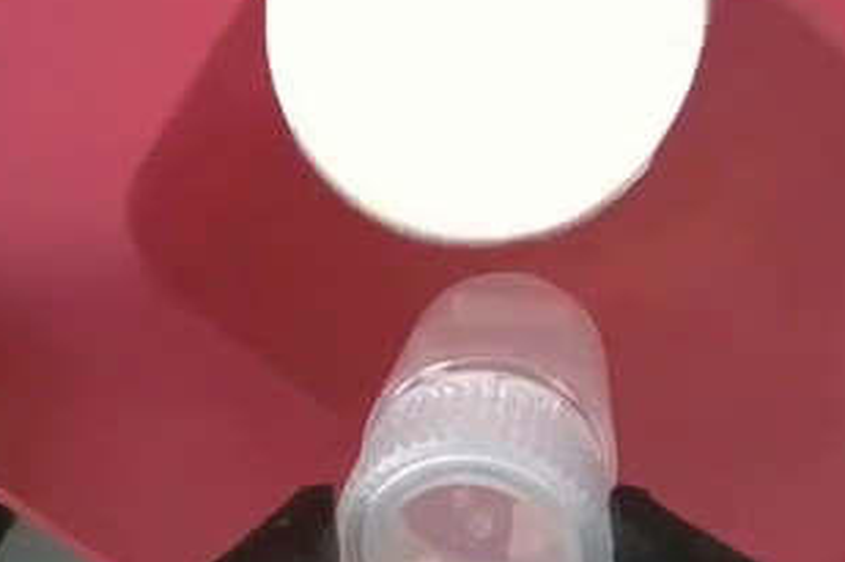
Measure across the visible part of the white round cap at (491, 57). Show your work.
Actual size ≈ 4.6 cm
Opposite edges: (270, 57), (698, 57)
Size in the image = 698 − 270 = 428 px
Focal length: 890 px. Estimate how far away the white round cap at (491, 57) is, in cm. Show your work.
Depth = focal length × actual size ÷ size in the image = 890 × 4.6 ÷ 428 = 9.6 cm
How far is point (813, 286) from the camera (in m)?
0.17
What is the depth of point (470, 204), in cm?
10.0
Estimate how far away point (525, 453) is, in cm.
10.4
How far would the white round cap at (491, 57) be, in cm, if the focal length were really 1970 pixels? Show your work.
Depth = focal length × actual size ÷ size in the image = 1970 × 4.6 ÷ 428 = 21.2 cm
